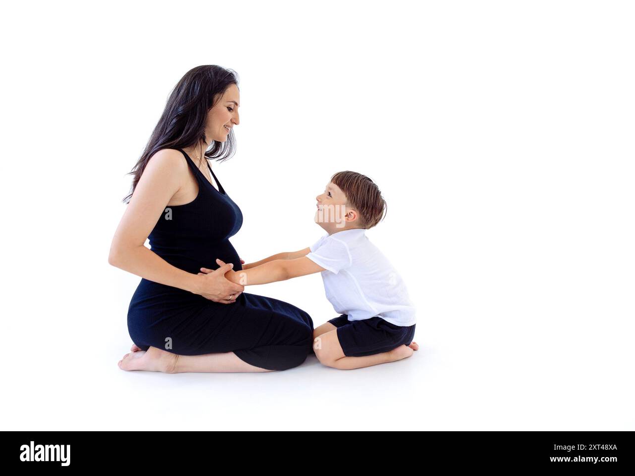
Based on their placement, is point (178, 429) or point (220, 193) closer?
point (178, 429)

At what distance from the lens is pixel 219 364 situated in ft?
7.78

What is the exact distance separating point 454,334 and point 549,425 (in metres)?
1.01

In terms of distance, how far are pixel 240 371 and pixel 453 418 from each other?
0.94 m

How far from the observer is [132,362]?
94.5 inches

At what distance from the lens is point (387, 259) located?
2527 millimetres

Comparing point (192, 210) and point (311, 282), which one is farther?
point (311, 282)

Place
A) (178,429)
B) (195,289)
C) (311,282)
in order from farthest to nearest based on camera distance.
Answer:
1. (311,282)
2. (195,289)
3. (178,429)

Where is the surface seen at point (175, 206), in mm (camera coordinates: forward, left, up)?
(2230, 586, 132)

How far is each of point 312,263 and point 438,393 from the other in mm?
758

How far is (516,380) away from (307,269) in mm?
1022

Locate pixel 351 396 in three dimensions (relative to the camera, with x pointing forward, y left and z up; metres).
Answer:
(2.15, -0.13, -0.63)

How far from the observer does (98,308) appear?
10.2 ft

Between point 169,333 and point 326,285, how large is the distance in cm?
74

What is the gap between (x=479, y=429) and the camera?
189 centimetres

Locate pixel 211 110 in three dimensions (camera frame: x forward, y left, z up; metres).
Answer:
(2.37, 0.47, 0.56)

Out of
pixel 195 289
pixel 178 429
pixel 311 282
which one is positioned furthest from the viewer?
pixel 311 282

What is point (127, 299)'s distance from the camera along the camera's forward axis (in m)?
3.23

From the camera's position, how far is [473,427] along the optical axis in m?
1.90

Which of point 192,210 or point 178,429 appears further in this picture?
point 192,210

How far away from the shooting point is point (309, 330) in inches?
99.1

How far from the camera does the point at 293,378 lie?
233cm

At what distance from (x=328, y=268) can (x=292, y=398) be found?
575 millimetres
